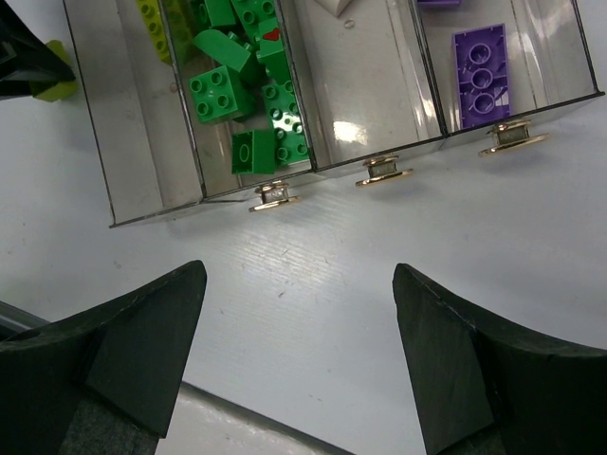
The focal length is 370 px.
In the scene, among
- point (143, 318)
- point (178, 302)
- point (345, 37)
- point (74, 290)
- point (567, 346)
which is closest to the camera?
point (567, 346)

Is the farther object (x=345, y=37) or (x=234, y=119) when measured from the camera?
(x=234, y=119)

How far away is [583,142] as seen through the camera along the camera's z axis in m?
0.248

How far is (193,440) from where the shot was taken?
0.335m

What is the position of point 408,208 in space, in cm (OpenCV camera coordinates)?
(7.3, -1.3, 28.0)

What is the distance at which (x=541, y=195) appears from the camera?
257 mm

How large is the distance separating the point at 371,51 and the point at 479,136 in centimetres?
10.5

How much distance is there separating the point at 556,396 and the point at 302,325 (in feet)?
0.873

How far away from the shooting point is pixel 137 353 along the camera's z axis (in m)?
0.093

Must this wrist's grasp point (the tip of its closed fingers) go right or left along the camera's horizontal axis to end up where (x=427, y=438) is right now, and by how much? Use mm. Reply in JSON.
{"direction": "right", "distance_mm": 39}

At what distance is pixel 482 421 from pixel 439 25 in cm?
27.1

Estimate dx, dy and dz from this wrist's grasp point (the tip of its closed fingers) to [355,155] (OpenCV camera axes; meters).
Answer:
(0.039, -0.072, 0.138)

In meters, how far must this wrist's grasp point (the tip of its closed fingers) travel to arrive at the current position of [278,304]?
0.171

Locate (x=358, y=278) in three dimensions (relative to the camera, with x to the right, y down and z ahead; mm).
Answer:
(37, 42, 294)

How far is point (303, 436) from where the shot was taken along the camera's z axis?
0.314m

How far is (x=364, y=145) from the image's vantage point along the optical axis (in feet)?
0.933

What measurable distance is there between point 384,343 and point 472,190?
135 mm

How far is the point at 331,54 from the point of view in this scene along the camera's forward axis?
0.286m

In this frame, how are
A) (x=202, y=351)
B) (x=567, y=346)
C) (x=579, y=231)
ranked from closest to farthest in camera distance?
(x=567, y=346) < (x=579, y=231) < (x=202, y=351)

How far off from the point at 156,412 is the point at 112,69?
0.329 metres

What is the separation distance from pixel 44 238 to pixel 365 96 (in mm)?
341

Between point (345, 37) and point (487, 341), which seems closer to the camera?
point (487, 341)

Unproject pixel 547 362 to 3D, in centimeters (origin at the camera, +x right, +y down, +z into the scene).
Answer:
(3.3, 1.9, 5.1)

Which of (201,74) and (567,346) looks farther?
(201,74)

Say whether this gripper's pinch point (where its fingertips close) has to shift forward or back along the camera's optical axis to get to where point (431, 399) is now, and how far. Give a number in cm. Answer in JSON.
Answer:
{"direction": "back", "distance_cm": 4.8}

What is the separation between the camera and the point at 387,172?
0.799ft

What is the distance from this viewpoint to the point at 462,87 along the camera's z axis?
245 millimetres
